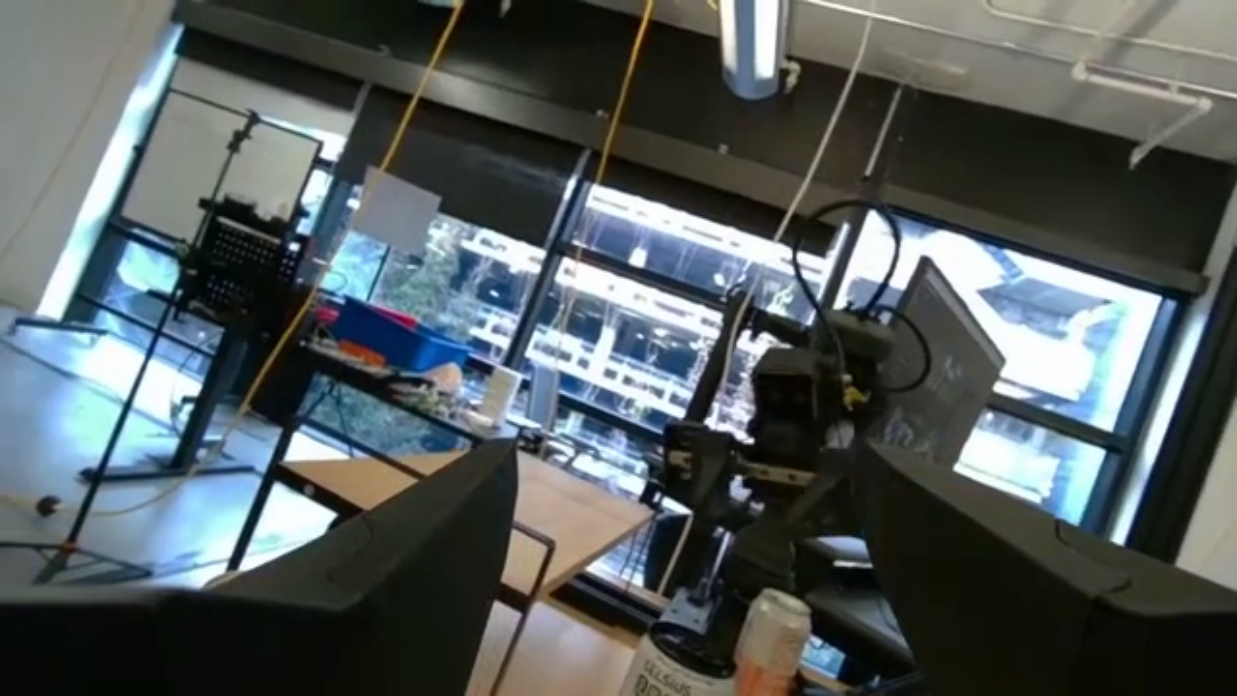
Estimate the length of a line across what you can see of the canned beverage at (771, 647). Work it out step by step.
True size ~ 6.6 cm
Edges: (739, 636), (801, 658)
Apparent size = sqrt((801 - 739)**2 + (658 - 636)**2) = 66 px
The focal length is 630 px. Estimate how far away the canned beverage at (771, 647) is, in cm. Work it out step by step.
Depth = focal length * true size / apparent size = 630 * 6.6 / 66 = 63.0 cm
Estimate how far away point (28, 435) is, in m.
2.484
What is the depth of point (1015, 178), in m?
3.125
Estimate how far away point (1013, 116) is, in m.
3.148
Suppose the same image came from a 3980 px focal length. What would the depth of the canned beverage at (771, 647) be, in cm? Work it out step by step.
Depth = focal length * true size / apparent size = 3980 * 6.6 / 66 = 398.0 cm
